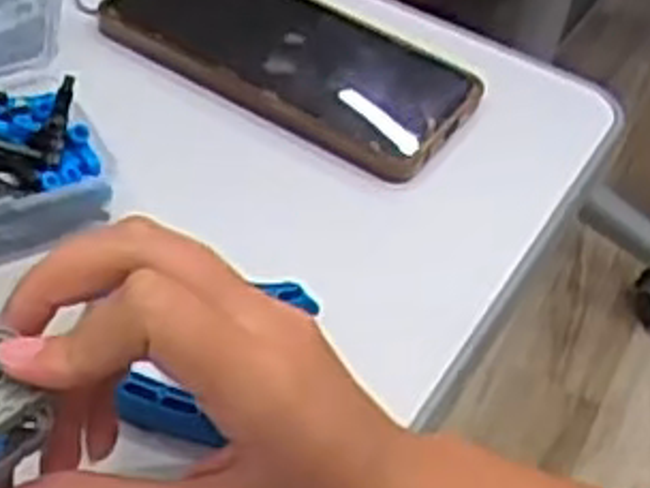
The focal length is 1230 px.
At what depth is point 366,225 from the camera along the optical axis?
0.50 m

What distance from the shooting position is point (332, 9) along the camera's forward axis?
54.8cm

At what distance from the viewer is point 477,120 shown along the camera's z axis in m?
0.50

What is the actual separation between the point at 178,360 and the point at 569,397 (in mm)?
929

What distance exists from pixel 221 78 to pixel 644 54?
105.2 cm

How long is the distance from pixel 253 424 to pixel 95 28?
277 millimetres

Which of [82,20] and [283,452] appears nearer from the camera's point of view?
[283,452]

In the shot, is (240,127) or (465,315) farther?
(465,315)

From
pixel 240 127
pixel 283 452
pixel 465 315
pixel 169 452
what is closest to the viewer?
pixel 283 452

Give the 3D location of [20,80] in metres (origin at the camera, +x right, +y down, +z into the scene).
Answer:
(-0.115, -0.062, 0.458)

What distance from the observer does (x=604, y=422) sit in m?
1.16

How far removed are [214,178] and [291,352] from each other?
20.2 centimetres

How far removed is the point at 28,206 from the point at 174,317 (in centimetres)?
14.5

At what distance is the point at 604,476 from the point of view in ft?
3.55

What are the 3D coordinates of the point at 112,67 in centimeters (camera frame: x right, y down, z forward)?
(-8.8, -7.3, 50.5)

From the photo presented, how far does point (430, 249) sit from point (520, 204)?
1.63 inches

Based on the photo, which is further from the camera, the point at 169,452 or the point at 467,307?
the point at 467,307

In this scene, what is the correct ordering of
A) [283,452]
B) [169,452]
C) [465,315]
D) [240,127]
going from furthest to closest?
1. [465,315]
2. [240,127]
3. [169,452]
4. [283,452]

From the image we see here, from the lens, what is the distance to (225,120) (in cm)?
49.7

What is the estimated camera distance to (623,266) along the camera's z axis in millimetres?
1212

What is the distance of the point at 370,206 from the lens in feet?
1.61

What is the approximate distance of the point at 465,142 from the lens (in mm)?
494

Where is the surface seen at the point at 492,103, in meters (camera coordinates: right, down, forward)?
(0.067, -0.056, 0.499)
